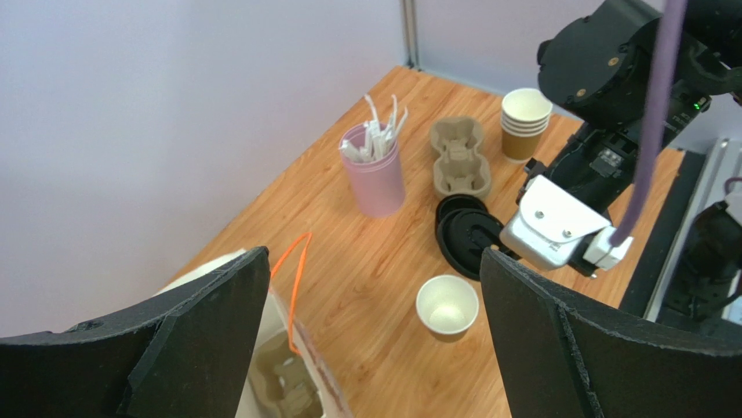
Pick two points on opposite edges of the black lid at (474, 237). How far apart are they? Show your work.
Physical size ≈ 10.8 cm
Opposite edges: (446, 258), (499, 221)
Apparent size = √((499 - 446)² + (258 - 221)²) = 65 px
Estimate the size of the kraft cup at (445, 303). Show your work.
Physical size ≈ 9.4 cm
Opposite edges: (425, 283), (469, 327)
Apparent size = √((469 - 425)² + (327 - 283)²) = 62 px
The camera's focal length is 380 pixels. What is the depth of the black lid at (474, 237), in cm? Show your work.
Distance = focal length · physical size / apparent size = 380 · 10.8 / 65 = 63.1 cm
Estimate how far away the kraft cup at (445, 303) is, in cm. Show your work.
Distance = focal length · physical size / apparent size = 380 · 9.4 / 62 = 57.6 cm
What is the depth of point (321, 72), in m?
0.839
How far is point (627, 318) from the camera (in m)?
0.084
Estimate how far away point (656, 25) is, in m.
0.203
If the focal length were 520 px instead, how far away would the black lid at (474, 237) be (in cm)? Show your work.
Distance = focal length · physical size / apparent size = 520 · 10.8 / 65 = 86.4 cm
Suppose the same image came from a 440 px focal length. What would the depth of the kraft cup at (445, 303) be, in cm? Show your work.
Distance = focal length · physical size / apparent size = 440 · 9.4 / 62 = 66.7 cm
